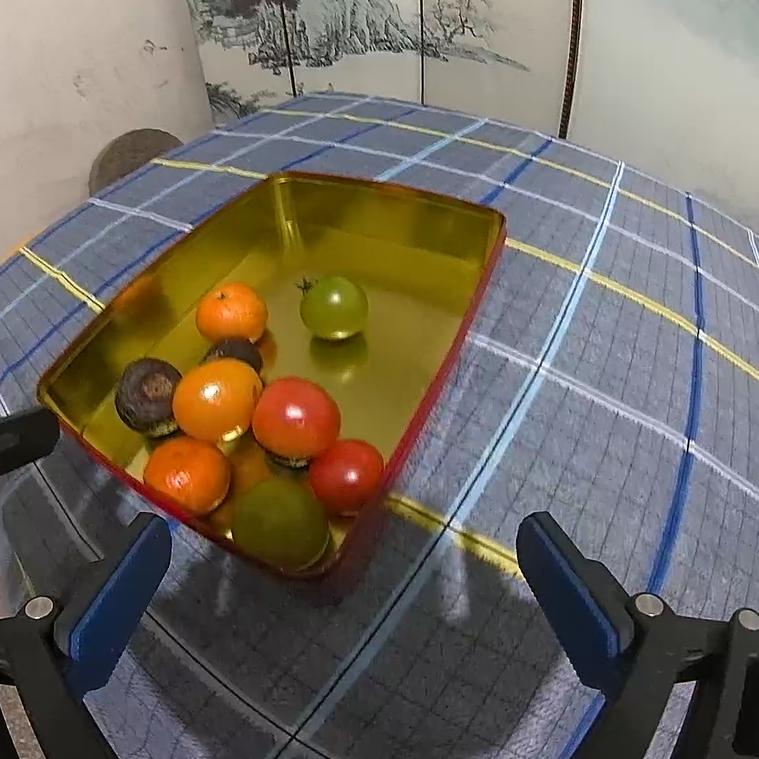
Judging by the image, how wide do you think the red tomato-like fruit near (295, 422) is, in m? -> about 0.033 m
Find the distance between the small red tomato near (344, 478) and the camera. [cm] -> about 16.0 cm
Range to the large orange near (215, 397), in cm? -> about 16.6 cm
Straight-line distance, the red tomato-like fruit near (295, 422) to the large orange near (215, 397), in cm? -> about 3.6 cm
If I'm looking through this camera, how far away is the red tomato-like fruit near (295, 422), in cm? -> about 15.7 cm
